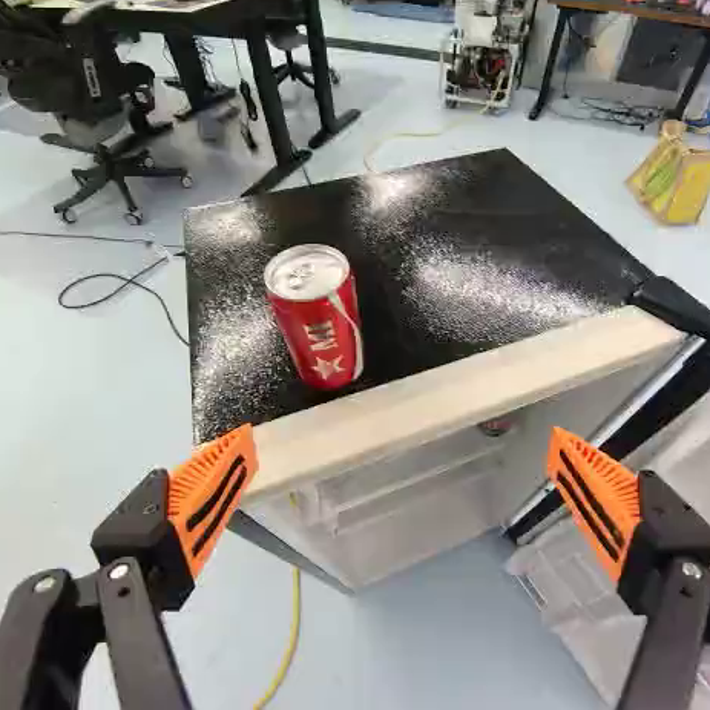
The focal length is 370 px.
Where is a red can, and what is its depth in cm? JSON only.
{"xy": [316, 318], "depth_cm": 25.5}
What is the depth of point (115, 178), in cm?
182.6
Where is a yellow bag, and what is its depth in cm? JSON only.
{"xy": [678, 174], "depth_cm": 170.4}
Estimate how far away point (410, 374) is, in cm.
31.4
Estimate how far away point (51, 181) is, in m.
2.054
